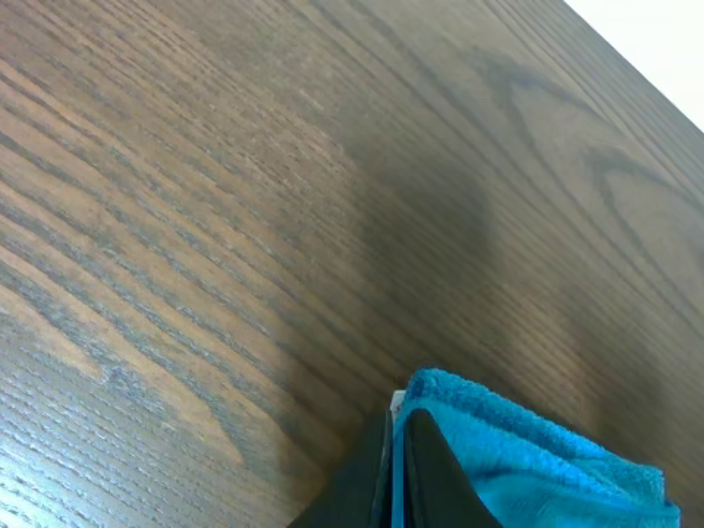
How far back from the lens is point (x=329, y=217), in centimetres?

About 22.6cm.

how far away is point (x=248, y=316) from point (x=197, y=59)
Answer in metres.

About 0.120m.

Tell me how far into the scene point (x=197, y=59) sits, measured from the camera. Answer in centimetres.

About 22.5cm.

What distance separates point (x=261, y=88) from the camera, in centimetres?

About 23.1cm.

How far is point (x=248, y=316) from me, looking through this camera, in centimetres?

About 20.5cm.

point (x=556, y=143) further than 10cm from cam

Yes.

